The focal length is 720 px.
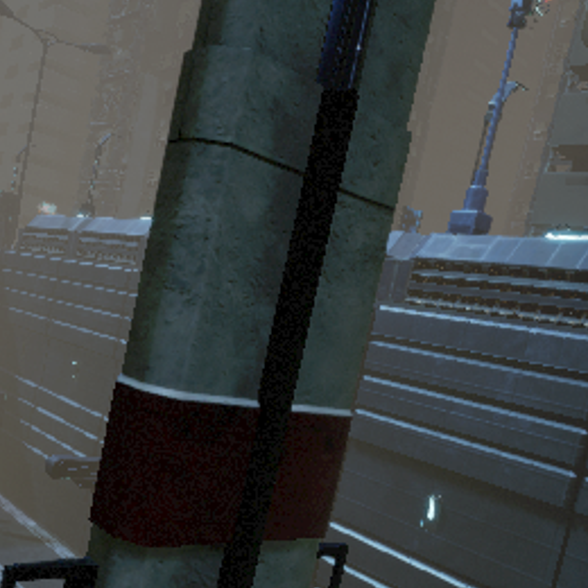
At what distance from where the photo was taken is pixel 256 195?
5.32m

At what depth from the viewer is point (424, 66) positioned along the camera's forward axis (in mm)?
49949

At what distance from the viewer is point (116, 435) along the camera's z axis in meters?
5.13

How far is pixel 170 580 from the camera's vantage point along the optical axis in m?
5.13

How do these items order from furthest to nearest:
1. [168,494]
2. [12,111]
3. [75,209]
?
1. [12,111]
2. [75,209]
3. [168,494]

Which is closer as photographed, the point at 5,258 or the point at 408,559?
the point at 408,559

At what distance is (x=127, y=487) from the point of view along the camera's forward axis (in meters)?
4.97

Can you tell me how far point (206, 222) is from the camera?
5.08 metres

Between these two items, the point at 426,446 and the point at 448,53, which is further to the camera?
the point at 448,53

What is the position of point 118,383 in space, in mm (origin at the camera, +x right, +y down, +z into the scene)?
(-1324, 676, 5220)

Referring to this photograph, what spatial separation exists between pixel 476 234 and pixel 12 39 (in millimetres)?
70987

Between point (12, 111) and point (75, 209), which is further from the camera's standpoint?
point (12, 111)

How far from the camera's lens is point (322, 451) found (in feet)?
20.1

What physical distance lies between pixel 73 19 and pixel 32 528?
185 feet

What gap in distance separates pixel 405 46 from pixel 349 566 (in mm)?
15747

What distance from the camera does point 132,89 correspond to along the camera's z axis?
176ft

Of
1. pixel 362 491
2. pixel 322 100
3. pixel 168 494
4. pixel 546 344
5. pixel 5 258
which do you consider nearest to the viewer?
pixel 168 494

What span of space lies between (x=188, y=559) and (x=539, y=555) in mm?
12886

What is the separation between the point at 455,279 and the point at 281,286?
1423cm

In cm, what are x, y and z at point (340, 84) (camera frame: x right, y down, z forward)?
(31, -163, 617)

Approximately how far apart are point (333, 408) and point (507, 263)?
1301 cm

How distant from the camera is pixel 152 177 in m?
54.0

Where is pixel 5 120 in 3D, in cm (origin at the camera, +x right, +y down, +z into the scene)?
(-3056, -1796, 7454)
